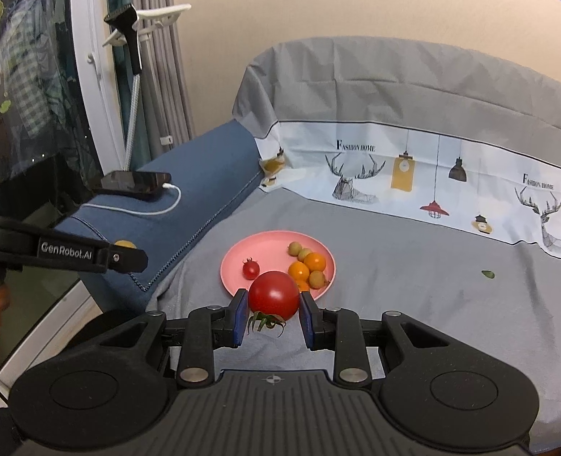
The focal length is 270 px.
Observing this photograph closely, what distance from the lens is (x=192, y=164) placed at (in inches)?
22.01

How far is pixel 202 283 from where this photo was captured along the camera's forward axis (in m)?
0.454

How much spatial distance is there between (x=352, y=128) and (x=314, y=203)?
0.845 feet

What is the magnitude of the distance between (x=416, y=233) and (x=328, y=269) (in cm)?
24.5

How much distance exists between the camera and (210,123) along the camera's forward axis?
1131 millimetres

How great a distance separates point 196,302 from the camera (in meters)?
0.422

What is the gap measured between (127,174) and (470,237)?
759mm

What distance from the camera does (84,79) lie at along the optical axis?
0.801 m

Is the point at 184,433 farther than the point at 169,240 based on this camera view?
No

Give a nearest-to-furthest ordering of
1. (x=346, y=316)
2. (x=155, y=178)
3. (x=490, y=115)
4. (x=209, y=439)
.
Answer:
1. (x=209, y=439)
2. (x=346, y=316)
3. (x=155, y=178)
4. (x=490, y=115)

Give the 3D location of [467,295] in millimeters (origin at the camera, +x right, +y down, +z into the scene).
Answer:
(337, 119, 393)

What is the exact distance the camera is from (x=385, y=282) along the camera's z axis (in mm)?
446

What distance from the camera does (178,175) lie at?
1.697ft

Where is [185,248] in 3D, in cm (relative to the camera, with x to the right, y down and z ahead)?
(-18.4, 3.9, 50.1)

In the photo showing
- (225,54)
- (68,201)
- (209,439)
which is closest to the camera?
(209,439)

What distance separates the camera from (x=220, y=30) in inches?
33.97

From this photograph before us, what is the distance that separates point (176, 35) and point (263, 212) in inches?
37.18

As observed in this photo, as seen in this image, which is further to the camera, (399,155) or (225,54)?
(225,54)

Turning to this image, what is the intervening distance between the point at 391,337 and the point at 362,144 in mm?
728

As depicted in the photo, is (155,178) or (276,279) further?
(155,178)

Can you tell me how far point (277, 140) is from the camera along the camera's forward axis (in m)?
0.752

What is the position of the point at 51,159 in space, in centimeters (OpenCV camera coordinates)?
(-147.8, -45.8, 124.3)

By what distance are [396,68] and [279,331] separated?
28.25 inches
